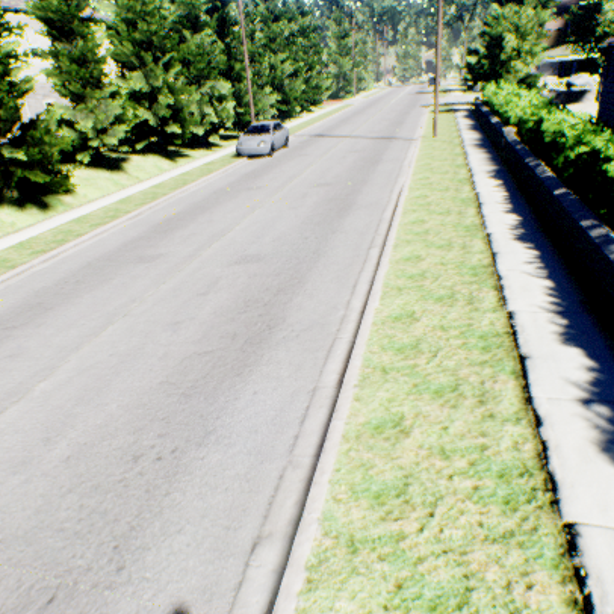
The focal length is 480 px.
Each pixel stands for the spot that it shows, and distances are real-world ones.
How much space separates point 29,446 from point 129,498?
68.5 inches

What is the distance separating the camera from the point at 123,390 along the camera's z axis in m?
6.45

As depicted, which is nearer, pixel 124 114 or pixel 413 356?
pixel 413 356

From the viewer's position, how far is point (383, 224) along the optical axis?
1280 cm

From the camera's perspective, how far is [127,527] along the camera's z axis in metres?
4.36

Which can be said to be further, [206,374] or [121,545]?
[206,374]

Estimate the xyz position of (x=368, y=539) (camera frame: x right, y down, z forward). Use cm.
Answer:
(50, 193, 400)

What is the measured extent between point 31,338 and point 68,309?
1178mm

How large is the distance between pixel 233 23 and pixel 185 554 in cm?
3679

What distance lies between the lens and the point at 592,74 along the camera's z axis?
4850 cm

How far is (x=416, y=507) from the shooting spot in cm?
428

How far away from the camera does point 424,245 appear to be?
10634 millimetres

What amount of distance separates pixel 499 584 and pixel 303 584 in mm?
1442

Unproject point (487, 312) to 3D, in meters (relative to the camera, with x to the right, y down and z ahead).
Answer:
(2.72, 0.09, 7.59)

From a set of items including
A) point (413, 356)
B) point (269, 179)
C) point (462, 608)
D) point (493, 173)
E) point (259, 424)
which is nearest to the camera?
point (462, 608)

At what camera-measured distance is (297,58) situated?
48161 millimetres

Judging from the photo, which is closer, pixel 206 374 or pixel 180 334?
pixel 206 374

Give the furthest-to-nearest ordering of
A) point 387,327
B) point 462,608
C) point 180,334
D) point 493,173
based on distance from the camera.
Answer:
point 493,173 → point 180,334 → point 387,327 → point 462,608

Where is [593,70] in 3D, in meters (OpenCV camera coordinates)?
(26.69, -22.15, 48.35)

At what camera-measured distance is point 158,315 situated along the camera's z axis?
8656mm

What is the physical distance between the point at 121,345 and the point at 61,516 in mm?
3533

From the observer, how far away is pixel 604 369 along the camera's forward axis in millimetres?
6021

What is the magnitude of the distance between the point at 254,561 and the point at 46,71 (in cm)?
2149
